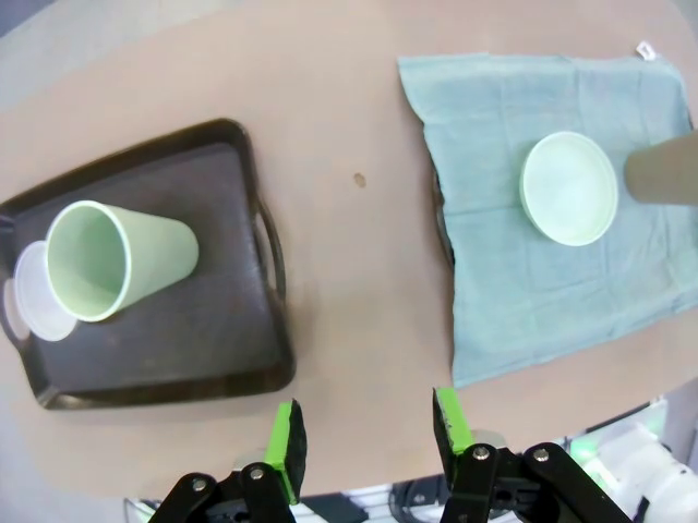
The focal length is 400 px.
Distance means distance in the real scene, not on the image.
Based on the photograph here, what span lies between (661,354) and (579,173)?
0.316m

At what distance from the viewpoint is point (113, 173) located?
36.8 cm

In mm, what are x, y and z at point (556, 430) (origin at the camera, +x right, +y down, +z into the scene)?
(275, 208, 431)

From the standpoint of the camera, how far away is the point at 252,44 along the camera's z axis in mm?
370

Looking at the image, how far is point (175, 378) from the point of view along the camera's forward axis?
0.400 metres

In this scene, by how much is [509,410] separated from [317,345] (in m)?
0.241

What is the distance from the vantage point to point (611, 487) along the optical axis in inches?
18.66

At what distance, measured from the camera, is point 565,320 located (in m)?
0.397

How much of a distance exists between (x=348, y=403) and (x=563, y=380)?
0.876ft

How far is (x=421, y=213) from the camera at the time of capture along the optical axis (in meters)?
0.412

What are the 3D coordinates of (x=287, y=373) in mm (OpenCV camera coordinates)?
(-60, 111, 413)

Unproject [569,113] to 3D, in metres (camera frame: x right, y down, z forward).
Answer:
(0.259, -0.178, 0.378)

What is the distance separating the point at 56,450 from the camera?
0.397 m

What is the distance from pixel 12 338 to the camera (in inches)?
14.57

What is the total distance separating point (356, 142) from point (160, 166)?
0.676ft

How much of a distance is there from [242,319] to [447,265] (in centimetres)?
22.6

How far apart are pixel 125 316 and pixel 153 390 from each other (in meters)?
0.089

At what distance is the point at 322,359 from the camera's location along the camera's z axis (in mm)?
421
